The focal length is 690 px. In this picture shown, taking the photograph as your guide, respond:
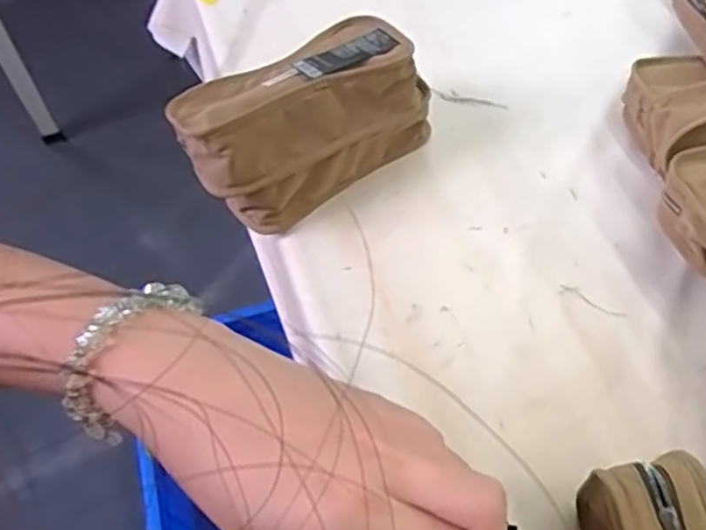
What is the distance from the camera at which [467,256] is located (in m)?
0.550

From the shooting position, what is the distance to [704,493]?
35.5cm

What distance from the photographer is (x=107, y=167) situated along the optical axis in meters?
1.768

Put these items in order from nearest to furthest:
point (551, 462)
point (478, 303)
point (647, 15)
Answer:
point (551, 462)
point (478, 303)
point (647, 15)

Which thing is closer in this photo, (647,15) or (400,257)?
(400,257)

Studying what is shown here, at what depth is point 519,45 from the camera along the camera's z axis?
0.695 m

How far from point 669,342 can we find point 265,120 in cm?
34.4

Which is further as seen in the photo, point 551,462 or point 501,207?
point 501,207

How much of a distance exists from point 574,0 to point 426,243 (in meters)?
0.365

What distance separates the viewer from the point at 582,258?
54.5 centimetres

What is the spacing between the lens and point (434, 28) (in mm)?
712

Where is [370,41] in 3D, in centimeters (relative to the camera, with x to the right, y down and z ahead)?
(1.6, -18.5, 57.3)

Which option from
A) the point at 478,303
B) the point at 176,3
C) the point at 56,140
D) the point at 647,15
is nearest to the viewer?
the point at 478,303

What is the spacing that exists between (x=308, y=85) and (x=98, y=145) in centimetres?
133.6

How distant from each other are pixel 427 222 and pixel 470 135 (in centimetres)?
11.5

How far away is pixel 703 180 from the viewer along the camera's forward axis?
475 mm

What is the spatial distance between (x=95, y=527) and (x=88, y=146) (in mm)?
908

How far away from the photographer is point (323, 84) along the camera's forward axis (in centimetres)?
53.6

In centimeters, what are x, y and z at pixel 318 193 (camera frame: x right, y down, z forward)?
(-2.6, -5.9, 57.8)

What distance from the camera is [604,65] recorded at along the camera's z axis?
66.5 centimetres

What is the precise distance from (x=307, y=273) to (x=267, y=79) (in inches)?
6.43

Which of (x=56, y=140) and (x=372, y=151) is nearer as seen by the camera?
(x=372, y=151)

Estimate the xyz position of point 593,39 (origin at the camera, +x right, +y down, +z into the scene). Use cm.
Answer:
(25.0, -23.4, 68.9)
